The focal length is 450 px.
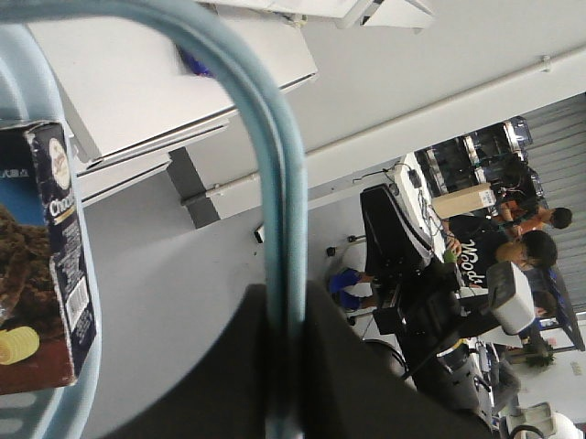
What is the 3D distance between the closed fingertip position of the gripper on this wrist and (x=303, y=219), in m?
0.04

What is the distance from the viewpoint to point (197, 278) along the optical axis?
1618 mm

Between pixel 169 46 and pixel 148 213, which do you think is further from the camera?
pixel 148 213

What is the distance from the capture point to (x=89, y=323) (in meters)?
0.25

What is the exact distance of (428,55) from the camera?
1.20 meters

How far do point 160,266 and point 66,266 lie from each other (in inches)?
51.03

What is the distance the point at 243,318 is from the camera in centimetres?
9.7

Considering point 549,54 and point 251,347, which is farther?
point 549,54

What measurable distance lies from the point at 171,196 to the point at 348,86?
29.25 inches

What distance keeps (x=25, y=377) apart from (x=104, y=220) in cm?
118.6

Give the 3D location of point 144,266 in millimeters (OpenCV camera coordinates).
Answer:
(-431, 210, 1412)

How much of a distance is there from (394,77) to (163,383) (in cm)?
110.6

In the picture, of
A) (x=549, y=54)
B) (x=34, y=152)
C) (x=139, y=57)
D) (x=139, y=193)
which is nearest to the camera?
(x=34, y=152)

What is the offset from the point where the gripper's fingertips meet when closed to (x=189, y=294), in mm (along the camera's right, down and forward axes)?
(-321, 295, 1433)

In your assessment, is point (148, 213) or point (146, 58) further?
point (148, 213)

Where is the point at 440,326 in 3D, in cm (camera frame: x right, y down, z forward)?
(13.3, 10.7, 38.3)

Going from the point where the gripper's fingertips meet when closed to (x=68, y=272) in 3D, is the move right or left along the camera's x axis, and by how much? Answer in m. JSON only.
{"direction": "left", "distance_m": 0.106}

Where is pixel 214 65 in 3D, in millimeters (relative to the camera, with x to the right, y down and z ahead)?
(-13, -25, 85)

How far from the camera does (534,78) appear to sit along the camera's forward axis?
115.6 centimetres

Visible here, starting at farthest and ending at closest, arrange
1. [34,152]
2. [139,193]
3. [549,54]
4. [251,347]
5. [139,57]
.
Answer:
1. [139,193]
2. [549,54]
3. [139,57]
4. [34,152]
5. [251,347]

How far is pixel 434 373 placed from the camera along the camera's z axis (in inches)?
15.57

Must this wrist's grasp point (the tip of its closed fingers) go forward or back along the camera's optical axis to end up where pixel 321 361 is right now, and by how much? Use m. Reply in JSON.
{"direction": "back", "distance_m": 0.031}

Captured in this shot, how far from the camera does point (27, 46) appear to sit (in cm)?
21.9

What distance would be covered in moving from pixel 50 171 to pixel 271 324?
159mm

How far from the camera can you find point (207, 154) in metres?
1.56

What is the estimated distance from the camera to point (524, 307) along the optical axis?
1.156 ft

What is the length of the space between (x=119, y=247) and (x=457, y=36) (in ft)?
3.61
